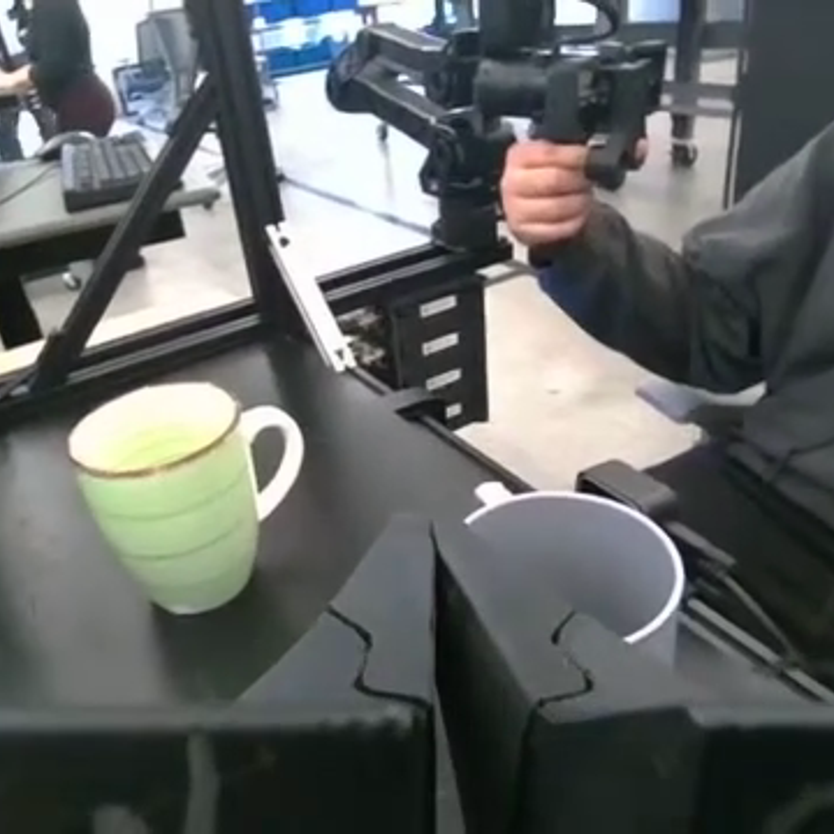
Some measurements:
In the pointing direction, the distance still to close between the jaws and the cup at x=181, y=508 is 22 cm.
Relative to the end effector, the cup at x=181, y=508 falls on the left.
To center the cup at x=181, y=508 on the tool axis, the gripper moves 10 cm left and 10 cm down.
